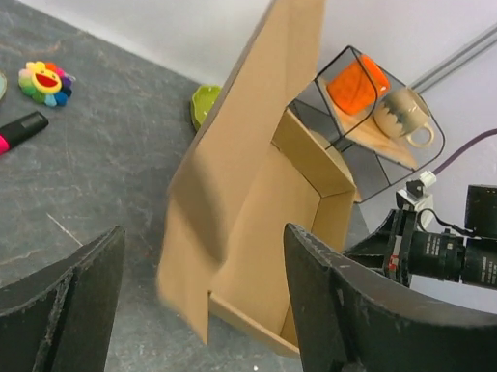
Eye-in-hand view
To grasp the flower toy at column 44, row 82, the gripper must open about 0.067 metres.
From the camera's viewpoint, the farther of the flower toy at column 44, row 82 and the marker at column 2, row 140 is the flower toy.
